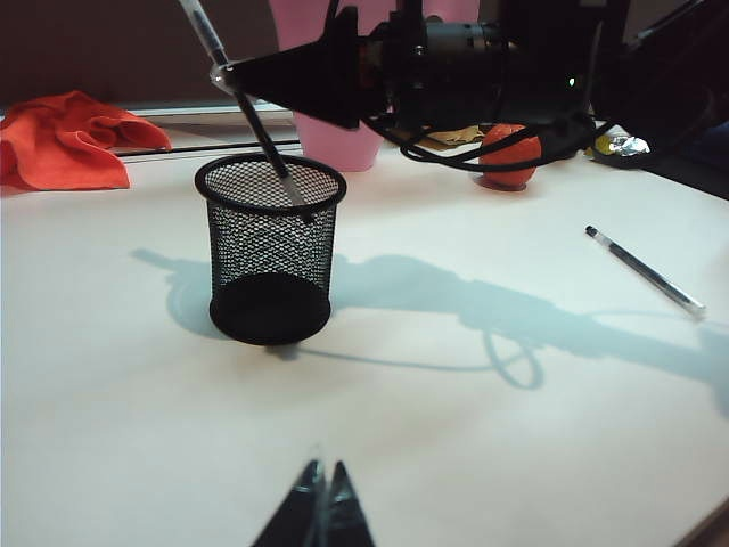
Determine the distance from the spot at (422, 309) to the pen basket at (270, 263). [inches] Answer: ~5.1in
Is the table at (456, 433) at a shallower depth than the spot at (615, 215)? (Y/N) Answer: Y
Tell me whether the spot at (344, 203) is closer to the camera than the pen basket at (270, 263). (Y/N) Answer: N
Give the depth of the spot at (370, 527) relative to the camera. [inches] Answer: ~9.4in
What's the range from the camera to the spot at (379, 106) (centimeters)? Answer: ~29.8cm
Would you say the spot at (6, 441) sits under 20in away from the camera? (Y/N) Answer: Y
